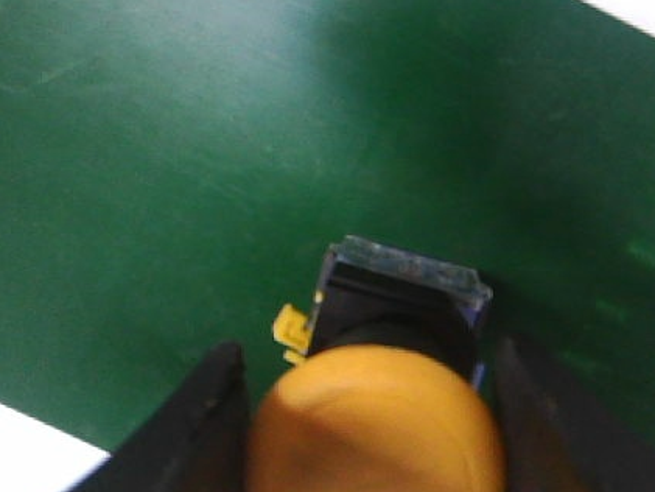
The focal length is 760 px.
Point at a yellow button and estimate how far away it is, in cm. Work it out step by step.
Location: (377, 450)
Opposite edges: (248, 463), (503, 463)
Apparent span = 503 − 248 = 255 px
Actual span ≈ 3.5 cm
Depth = focal length × actual span / apparent span = 760 × 3.5 / 255 = 10.4 cm
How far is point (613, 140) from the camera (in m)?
0.171
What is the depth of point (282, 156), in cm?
17.6
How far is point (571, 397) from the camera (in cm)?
9.3
